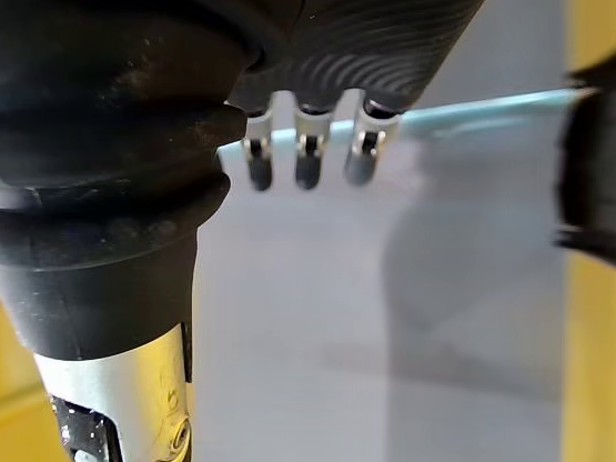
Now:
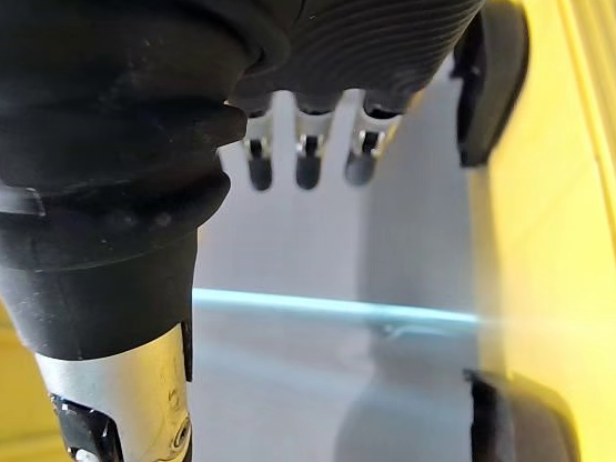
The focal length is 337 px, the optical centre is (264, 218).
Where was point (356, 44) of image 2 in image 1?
on the gripper
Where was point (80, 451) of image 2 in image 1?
on the gripper
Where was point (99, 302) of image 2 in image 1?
on the gripper
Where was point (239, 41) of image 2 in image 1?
on the gripper
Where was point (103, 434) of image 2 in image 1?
on the gripper
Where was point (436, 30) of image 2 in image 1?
on the gripper
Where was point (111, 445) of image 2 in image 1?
on the gripper
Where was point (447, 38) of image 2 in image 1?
on the gripper
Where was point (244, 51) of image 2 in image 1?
on the gripper
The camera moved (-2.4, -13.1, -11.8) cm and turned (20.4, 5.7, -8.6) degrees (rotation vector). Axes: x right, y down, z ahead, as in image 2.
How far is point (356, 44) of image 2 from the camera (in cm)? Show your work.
Same point in image 1: it moves with the camera, so can't triangulate
Depth by eye ≈ 8.1 cm
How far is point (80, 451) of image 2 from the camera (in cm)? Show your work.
Same point in image 1: it moves with the camera, so can't triangulate
Depth by eye ≈ 8.6 cm
